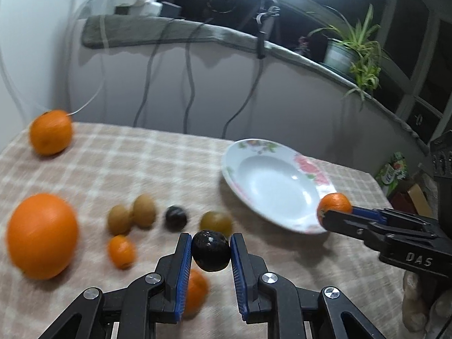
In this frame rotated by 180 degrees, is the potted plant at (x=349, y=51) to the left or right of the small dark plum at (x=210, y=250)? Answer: left
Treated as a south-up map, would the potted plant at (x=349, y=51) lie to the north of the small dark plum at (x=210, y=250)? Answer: no
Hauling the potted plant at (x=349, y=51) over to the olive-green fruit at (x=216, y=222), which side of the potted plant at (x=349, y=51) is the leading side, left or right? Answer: left
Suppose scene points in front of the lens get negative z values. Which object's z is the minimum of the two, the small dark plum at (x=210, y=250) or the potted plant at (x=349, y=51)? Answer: the potted plant
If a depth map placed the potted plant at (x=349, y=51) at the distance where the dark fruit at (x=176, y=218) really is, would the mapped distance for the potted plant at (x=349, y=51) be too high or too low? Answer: too low
